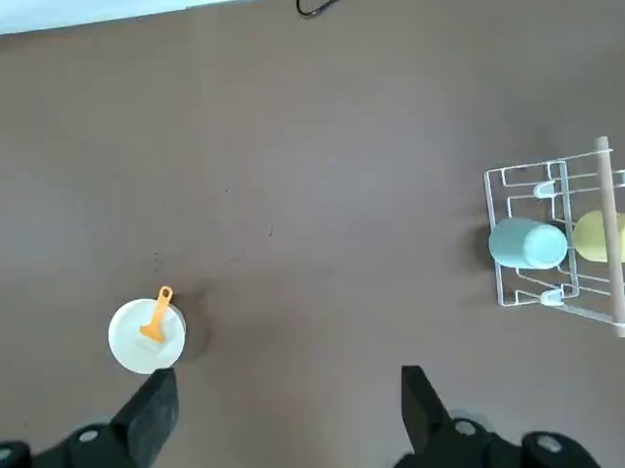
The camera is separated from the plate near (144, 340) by 621 mm.
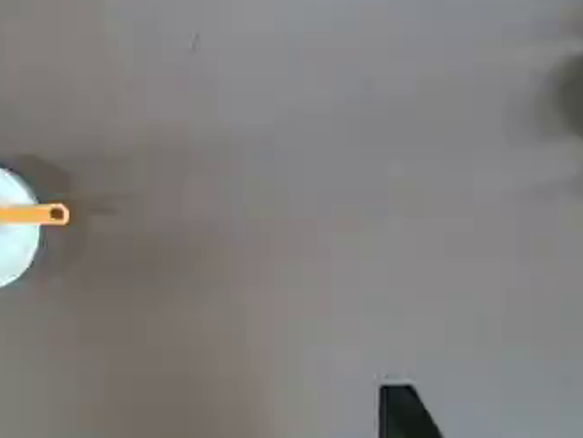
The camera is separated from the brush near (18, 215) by 598 mm.
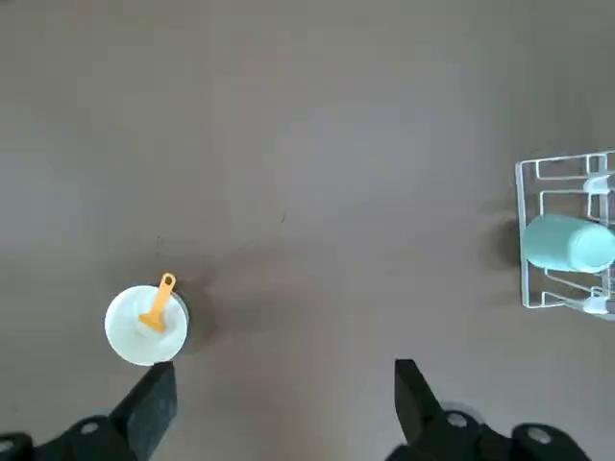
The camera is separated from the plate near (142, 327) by 566 mm.
